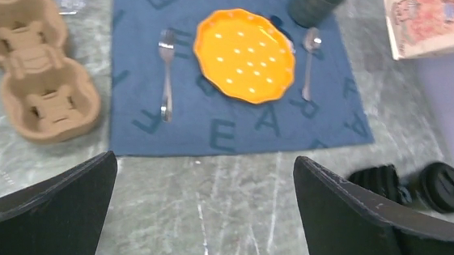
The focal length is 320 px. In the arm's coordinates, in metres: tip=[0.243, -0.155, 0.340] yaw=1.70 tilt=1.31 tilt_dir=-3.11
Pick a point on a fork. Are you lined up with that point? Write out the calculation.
Fork: at (166, 44)
Spot straight below the gripper: (127, 227)
Offset right in the image ≈ 0.026 m
Offset up in the image ≈ 0.300 m
Image right, in the arm's axes = (cos(yaw), sin(yaw)) = (cos(1.70), sin(1.70)) = (-0.129, 0.992)
Image up, in the arm's axes = (-sin(yaw), cos(yaw)) = (-0.992, -0.129)
Move = offset right × image right + offset up × image up = 0.026 × (-0.129, 0.992) + 0.300 × (-0.992, -0.129) = (-0.301, -0.013) m
Target = tip + move = (0.243, -0.155) + (-0.301, -0.013) = (-0.058, -0.168) m
Distance to move = √((-0.301)² + (-0.013)²) = 0.301 m
Lined up (within 0.02 m)? 0.301 ≥ 0.02, so no
